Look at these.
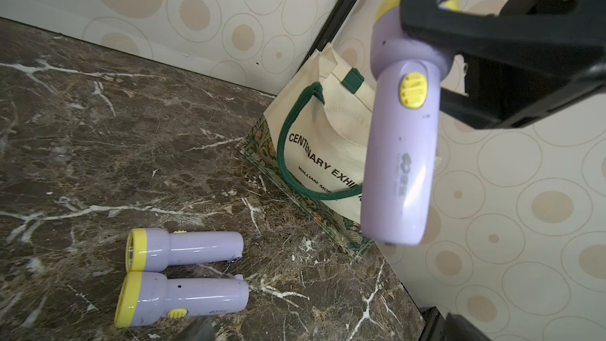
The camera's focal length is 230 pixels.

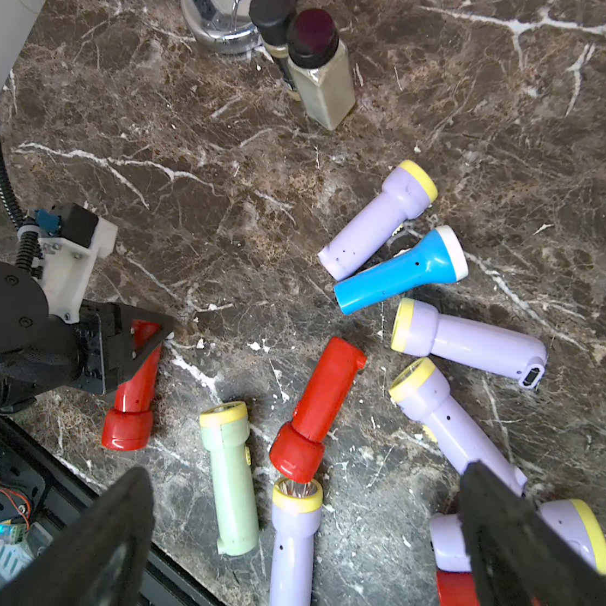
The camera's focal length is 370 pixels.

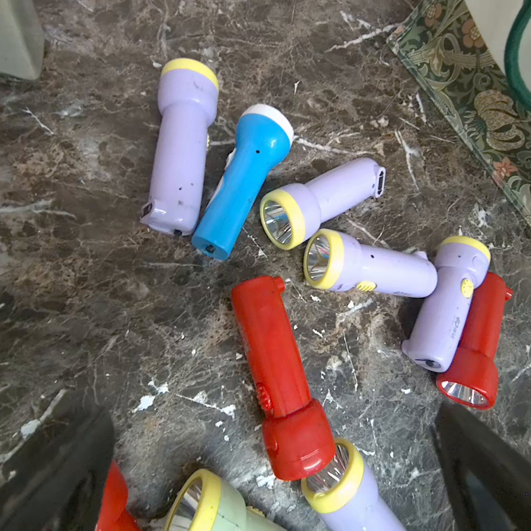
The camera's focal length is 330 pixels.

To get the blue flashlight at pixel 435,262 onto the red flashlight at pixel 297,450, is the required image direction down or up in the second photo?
down
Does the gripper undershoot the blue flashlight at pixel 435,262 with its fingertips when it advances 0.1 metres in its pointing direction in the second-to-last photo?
yes
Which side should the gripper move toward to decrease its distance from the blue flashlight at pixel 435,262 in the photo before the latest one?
right
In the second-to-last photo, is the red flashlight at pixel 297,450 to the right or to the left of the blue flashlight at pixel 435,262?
left
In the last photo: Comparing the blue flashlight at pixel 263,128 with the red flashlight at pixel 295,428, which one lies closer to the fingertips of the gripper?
the red flashlight
